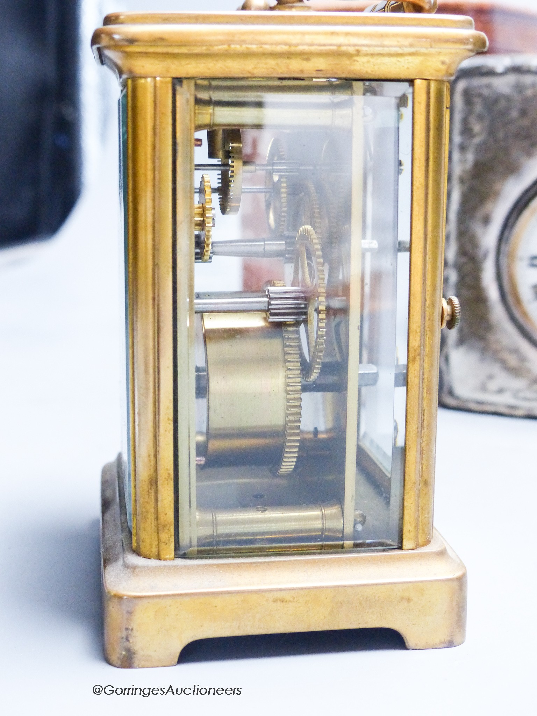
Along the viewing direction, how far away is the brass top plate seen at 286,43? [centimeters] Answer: 23.1
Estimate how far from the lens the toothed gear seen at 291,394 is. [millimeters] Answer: 257
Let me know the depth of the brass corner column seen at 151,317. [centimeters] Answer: 23.7
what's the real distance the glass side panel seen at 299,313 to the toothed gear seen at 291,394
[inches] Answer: 0.6
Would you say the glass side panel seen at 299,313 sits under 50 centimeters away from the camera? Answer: Yes.
